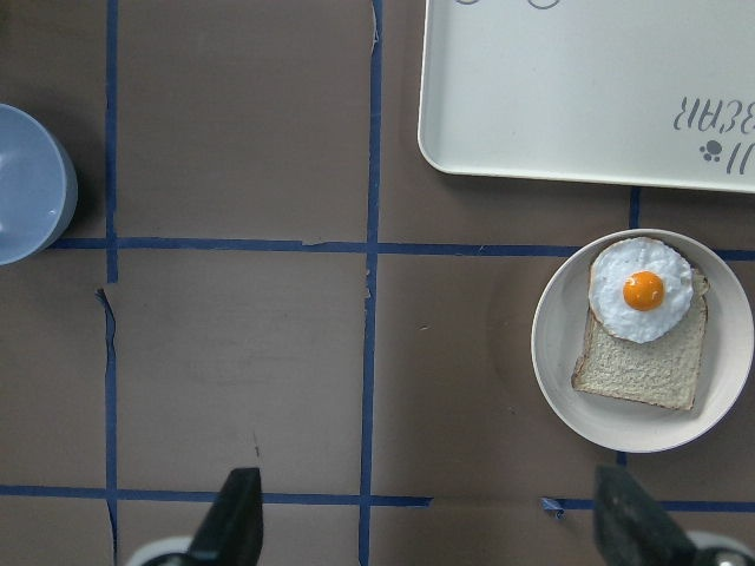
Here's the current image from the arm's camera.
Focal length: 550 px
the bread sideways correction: right by 0.237m
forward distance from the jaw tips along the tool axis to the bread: 0.328m
